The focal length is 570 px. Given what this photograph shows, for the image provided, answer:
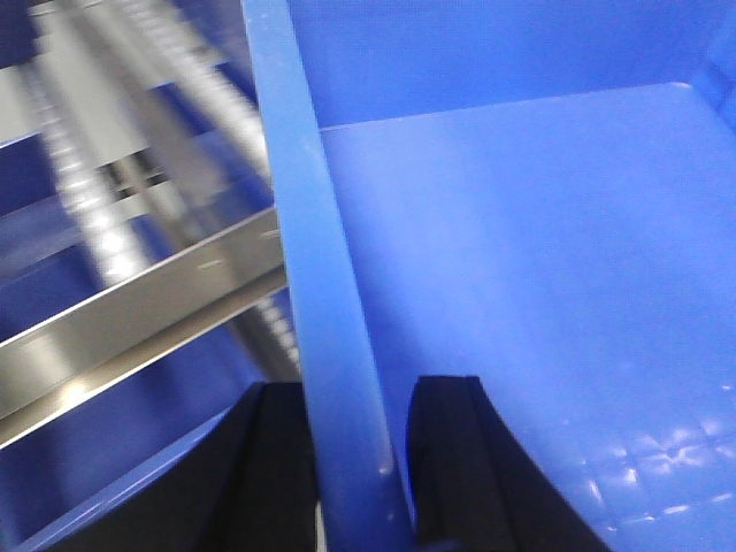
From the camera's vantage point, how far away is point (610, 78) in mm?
376

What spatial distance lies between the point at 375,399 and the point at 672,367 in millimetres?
237

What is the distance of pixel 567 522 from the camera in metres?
0.07

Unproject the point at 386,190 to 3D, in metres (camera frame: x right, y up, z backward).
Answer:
(0.020, 0.038, -0.354)

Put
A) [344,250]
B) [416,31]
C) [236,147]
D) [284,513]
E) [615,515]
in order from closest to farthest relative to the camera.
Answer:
[284,513] → [344,250] → [615,515] → [416,31] → [236,147]

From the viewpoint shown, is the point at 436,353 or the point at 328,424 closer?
the point at 328,424

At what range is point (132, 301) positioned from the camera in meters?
0.42

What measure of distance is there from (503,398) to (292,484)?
0.22 m

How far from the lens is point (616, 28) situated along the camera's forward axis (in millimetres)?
376

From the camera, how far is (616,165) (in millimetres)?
361

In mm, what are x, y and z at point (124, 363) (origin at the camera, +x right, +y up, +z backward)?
(-180, -89, -448)

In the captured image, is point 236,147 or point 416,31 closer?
point 416,31

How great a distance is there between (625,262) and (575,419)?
95 mm

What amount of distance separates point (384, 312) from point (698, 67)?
0.958 ft

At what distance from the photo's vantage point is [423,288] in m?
0.32

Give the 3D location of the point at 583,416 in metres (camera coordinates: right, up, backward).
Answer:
(0.110, -0.080, -0.274)

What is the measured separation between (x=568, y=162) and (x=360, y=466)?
0.30 meters

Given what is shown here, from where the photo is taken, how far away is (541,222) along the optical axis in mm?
331

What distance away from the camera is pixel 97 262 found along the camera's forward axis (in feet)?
1.62

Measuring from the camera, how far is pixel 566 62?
0.36m

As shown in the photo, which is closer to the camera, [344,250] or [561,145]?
[344,250]

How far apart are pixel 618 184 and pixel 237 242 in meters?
0.28

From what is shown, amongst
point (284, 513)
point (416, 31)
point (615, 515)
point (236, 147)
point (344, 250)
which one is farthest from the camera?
point (236, 147)
